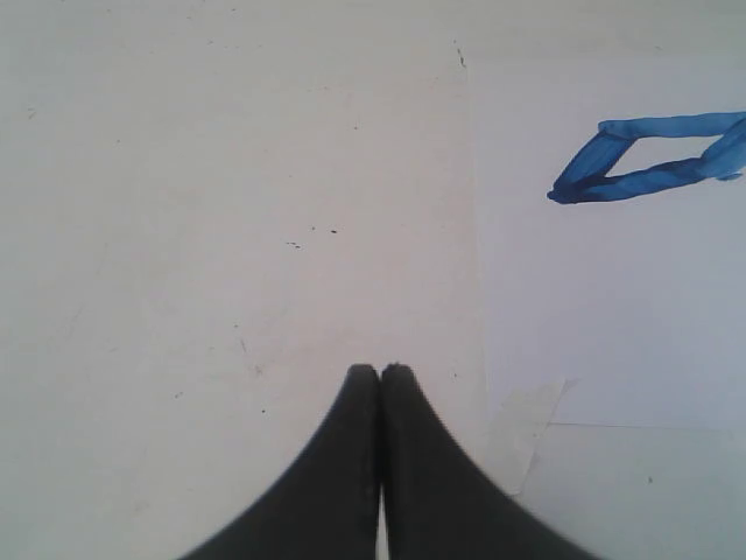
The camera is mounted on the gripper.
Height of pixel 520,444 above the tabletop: 0 centimetres.
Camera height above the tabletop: 22 centimetres.
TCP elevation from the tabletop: 12 centimetres.
